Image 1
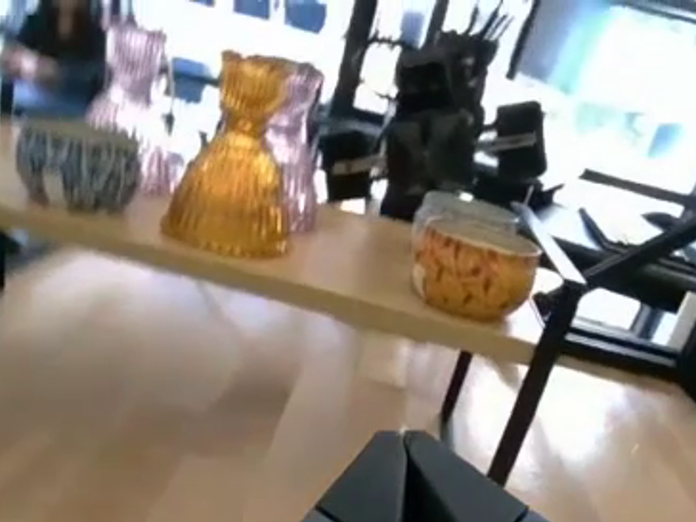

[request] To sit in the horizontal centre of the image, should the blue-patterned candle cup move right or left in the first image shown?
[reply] Right
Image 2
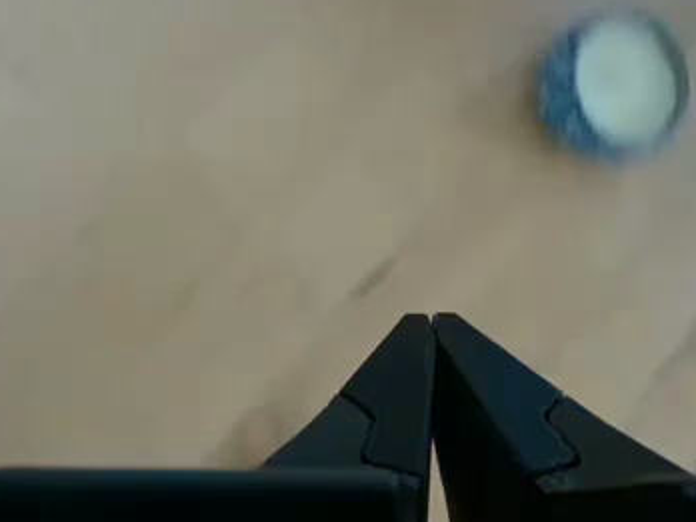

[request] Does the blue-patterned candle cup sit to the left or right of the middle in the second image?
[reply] Right
